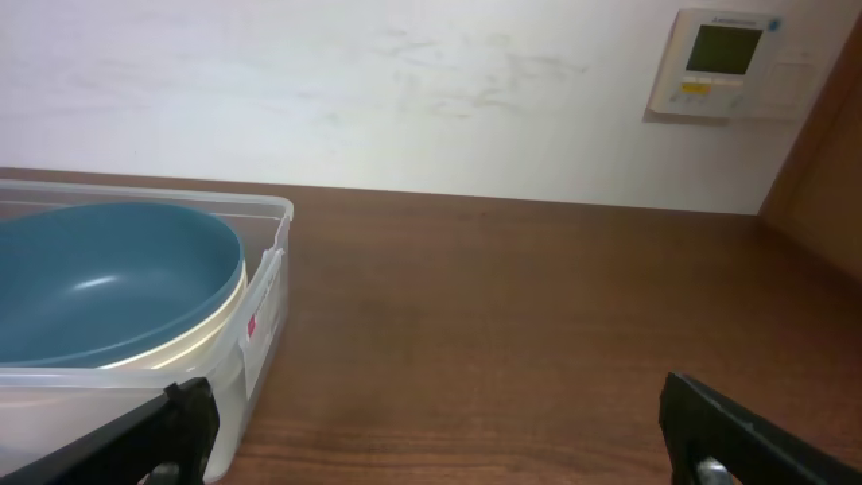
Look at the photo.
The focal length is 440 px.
[request] How big a vertical shift, in the tool frame, aims the gripper at the container seen at (58, 402), in centimetres? Tell me briefly.
[reply] I'd say 7.4 centimeters down.
[request] How far must you still advance to be level with the container seen at (58, 402), in centimetres? Tell me briefly.
[reply] I'd say 7.2 centimeters.
[request] Please say whether the container seen at (58, 402) lies to the right of the robot's hand.
[reply] no
